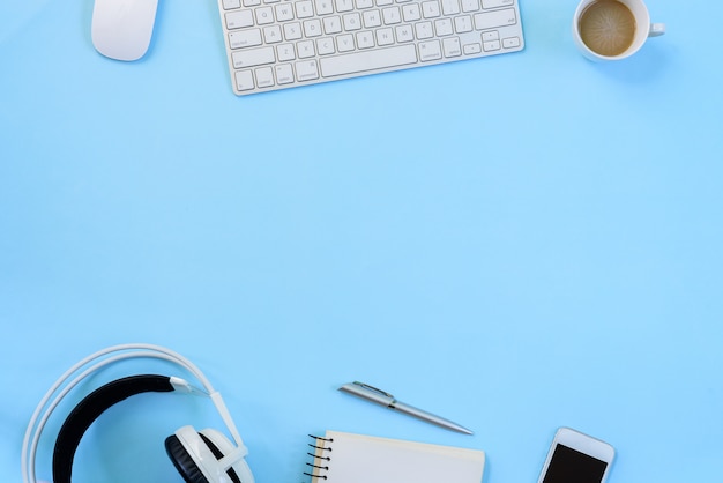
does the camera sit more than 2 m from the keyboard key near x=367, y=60 Nope.
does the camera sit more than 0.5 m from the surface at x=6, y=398 Yep.
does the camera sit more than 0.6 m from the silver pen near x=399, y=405 Yep.
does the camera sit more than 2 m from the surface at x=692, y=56 Nope.
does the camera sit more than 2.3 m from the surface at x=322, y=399 Nope.
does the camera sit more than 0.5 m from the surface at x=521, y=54 Yep.
